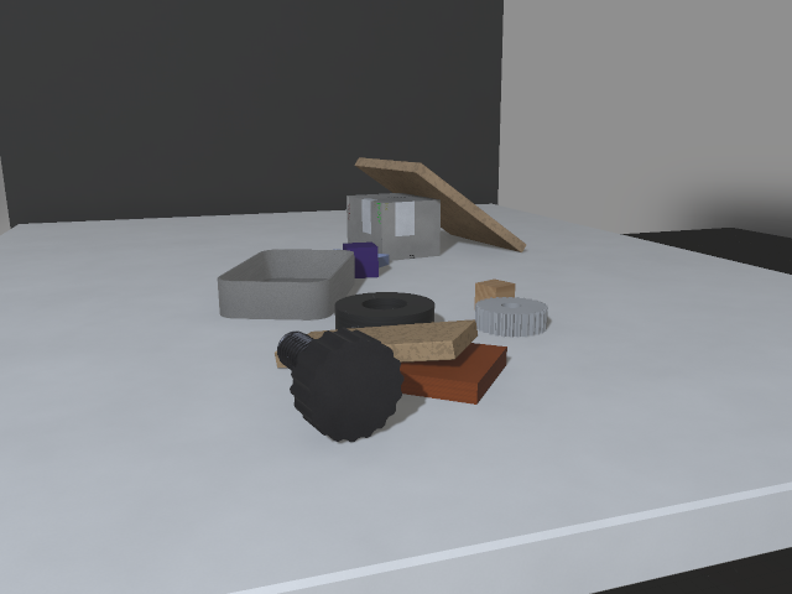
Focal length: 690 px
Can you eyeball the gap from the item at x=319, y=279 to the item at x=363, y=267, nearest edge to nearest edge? Roughly 0.006 m.
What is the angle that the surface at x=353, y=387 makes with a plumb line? Roughly 0°.
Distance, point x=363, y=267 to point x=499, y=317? Roughly 0.208 m.
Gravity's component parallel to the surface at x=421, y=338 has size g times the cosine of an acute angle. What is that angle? Roughly 80°.
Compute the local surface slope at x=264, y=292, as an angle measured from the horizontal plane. Roughly 90°.
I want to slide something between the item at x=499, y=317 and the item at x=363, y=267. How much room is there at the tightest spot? Roughly 0.167 m.
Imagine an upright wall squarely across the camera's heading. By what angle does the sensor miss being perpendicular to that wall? Roughly 76°.
